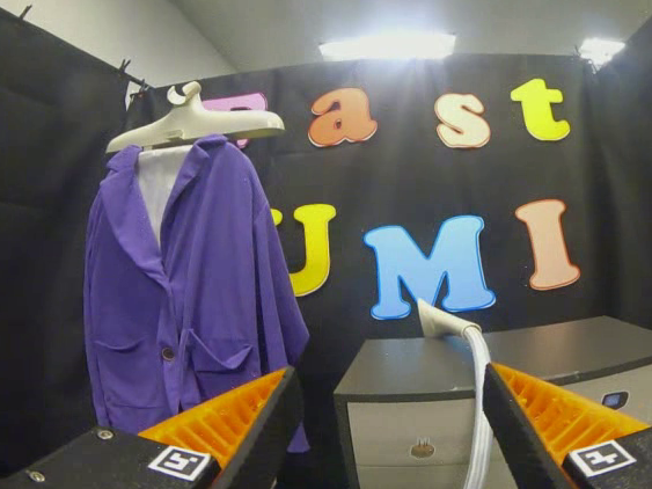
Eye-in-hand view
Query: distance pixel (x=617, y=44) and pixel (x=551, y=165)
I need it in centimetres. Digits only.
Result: 269.9
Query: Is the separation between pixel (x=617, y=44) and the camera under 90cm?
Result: no
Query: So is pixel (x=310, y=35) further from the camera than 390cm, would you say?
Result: no
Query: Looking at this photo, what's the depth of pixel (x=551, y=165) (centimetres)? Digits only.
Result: 98.3
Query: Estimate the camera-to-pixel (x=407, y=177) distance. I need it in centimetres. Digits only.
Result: 107.6
